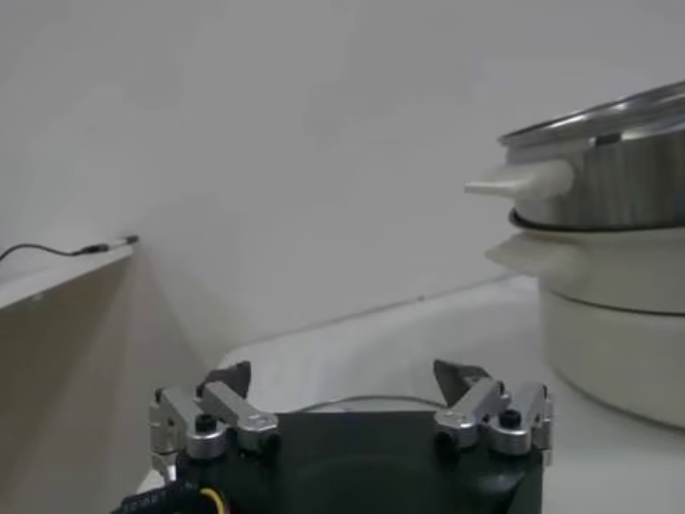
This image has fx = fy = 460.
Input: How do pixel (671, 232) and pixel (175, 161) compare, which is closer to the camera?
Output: pixel (671, 232)
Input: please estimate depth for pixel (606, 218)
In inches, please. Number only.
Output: 12.0
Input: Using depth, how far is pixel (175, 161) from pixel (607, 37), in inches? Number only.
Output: 25.5
